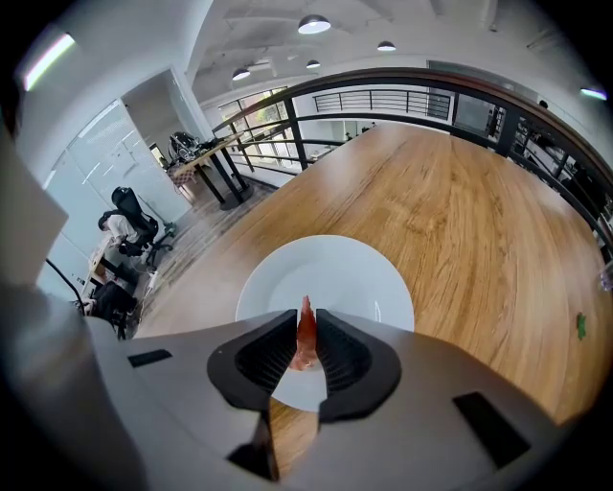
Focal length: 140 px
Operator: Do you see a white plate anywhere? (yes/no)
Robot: Yes.
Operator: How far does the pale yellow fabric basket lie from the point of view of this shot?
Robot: I can't spot any pale yellow fabric basket.
